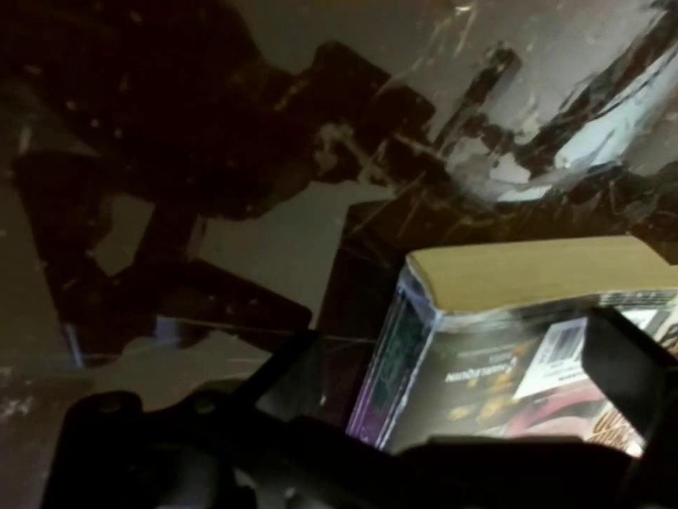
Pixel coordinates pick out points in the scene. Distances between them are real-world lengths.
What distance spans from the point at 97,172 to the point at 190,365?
2.28 inches

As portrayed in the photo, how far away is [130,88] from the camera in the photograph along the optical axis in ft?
0.293

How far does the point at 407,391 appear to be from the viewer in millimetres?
145

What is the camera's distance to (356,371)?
0.545 ft

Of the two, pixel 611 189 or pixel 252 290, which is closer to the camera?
pixel 252 290

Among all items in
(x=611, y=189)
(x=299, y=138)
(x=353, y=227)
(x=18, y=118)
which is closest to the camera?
(x=18, y=118)

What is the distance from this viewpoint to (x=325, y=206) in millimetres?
121

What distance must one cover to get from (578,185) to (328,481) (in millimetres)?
120

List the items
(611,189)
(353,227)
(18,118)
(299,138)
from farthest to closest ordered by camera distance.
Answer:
(611,189)
(353,227)
(299,138)
(18,118)

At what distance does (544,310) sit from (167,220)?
0.102m

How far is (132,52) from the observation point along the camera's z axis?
86 millimetres

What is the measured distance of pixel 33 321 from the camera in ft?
0.354

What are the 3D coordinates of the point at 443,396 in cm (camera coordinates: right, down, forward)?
(3.1, 4.2, 15.1)

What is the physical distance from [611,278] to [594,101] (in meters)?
0.055

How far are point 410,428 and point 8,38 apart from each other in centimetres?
13.5

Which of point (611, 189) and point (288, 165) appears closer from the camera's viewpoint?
point (288, 165)

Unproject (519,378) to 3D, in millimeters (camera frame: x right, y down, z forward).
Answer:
(57, 39, 162)

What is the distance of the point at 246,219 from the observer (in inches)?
4.51

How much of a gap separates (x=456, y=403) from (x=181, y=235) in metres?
0.097

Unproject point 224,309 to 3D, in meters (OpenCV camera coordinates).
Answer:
(-0.028, 0.013, 0.127)

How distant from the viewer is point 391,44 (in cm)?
10.5

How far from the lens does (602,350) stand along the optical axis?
0.146 meters

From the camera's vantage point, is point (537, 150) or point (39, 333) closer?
point (39, 333)
